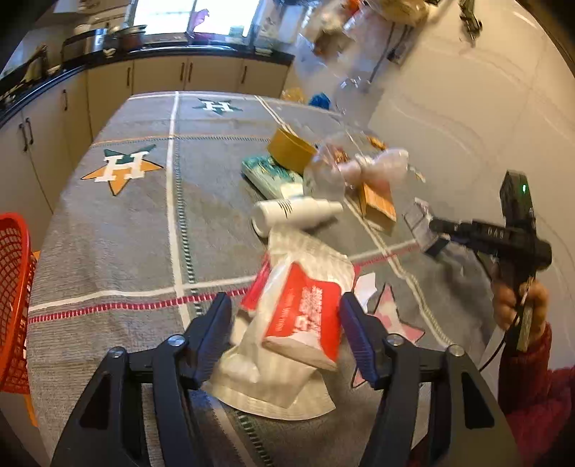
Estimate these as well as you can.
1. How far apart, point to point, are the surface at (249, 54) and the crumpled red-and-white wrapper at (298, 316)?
161.7 centimeters
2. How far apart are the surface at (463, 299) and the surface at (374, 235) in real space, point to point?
16.5 centimeters
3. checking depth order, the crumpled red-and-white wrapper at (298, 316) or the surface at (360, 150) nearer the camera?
the crumpled red-and-white wrapper at (298, 316)
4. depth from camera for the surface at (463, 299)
22.1 centimeters
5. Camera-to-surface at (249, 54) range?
107.5 centimeters
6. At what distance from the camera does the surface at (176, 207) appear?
18.3 centimeters
